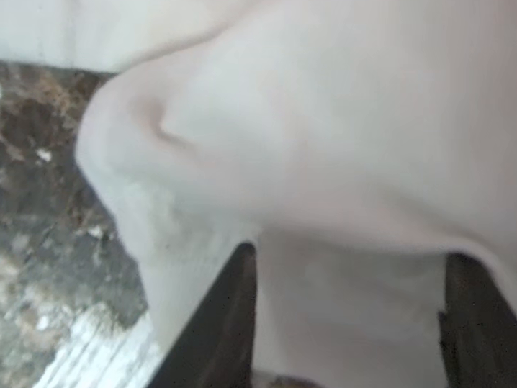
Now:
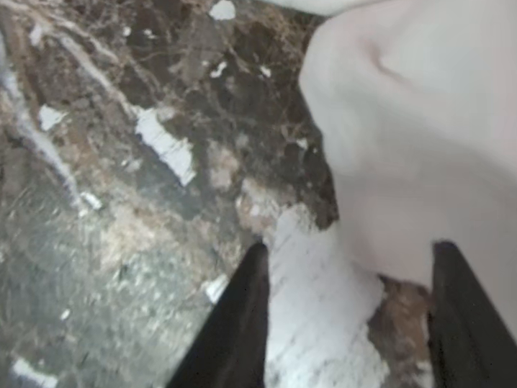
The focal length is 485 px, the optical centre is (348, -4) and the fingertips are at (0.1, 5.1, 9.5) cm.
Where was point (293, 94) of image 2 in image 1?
[78, 177]
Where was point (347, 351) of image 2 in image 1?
out of view
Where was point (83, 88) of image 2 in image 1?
out of view
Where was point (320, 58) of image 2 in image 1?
[94, 132]
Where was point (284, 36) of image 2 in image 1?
[64, 110]
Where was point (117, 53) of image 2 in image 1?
out of view
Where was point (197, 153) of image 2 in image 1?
out of view
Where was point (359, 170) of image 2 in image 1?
[159, 250]
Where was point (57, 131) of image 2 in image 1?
out of view
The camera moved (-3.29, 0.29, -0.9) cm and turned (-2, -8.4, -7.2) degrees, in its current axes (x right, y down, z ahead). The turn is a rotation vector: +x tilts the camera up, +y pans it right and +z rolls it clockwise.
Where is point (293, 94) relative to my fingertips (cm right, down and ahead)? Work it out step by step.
Same point in image 1: (78, 177)
Lens distortion: small
Without the rotation = (78, 177) rotated by (2, 8.4, 7.2) degrees = (149, 118)
Parallax in x = 149 - 293 = -144 px
Pixels from centre = 149 - 348 = -199 px
Depth = (focal length * move right - pixels from centre * move ahead) / parallax = (485 * (-3.29) - (-199) * (-0.9)) / (-144) = (-1595.65 - 179.1) / (-144) = -1774.75 / (-144) = 12.3 cm
Right of the camera ≈ -1.4 cm
Down from the camera ≈ 2.3 cm
From the fingertips = (right, down, depth) - fingertips = (-1.4, 2.3, 12.3) - (0.1, 5.1, 9.5) = (-1.5, -2.8, 2.8) cm
Is that point where the fingertips would close? no
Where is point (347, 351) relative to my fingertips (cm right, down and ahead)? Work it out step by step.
Same point in image 1: out of view, so can't triangulate
Estimated depth ≈ 11.8 cm
Right of the camera ≈ 0.0 cm
Down from the camera ≈ 8.1 cm
From the fingertips = (right, down, depth) - fingertips = (0.0, 8.1, 11.8) - (0.1, 5.1, 9.5) = (-0.1, 3.0, 2.3) cm
Is that point where the fingertips would close? no
